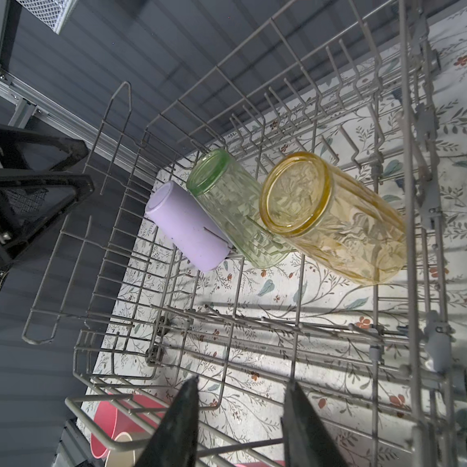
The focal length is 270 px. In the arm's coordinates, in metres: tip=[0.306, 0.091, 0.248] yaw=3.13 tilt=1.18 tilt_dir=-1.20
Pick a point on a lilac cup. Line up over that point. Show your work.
Lilac cup: pixel (174, 210)
Spot straight below the gripper: (244, 395)
Gap right in the image ≈ -0.203 m
Gap up in the image ≈ 0.229 m
Image right, in the arm's axes = (cos(yaw), sin(yaw)) = (cos(3.13), sin(3.13)) = (-1.000, 0.012)
Image up, in the arm's axes = (-sin(yaw), cos(yaw)) = (-0.012, -1.000)
Move = gap right × image right + gap up × image up = -0.203 × (-1.000, 0.012) + 0.229 × (-0.012, -1.000) = (0.200, -0.231) m
Target = tip + move = (0.306, 0.091) + (0.200, -0.231) = (0.506, -0.140) m
Length of the move = √(0.200² + (-0.231)²) = 0.306 m
Lined up already (within 0.02 m)? 0.306 ≥ 0.02, so no
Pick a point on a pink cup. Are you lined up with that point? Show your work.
Pink cup: pixel (120, 424)
Spot straight below the gripper: (244, 395)
Gap right in the image ≈ -0.368 m
Gap up in the image ≈ -0.007 m
Image right, in the arm's axes = (cos(yaw), sin(yaw)) = (cos(3.13), sin(3.13)) = (-1.000, 0.012)
Image up, in the arm's axes = (-sin(yaw), cos(yaw)) = (-0.012, -1.000)
Move = gap right × image right + gap up × image up = -0.368 × (-1.000, 0.012) + (-0.007) × (-0.012, -1.000) = (0.368, 0.003) m
Target = tip + move = (0.306, 0.091) + (0.368, 0.003) = (0.674, 0.094) m
Length of the move = √(0.368² + 0.003²) = 0.368 m
Lined up (within 0.02 m)? 0.368 ≥ 0.02, so no
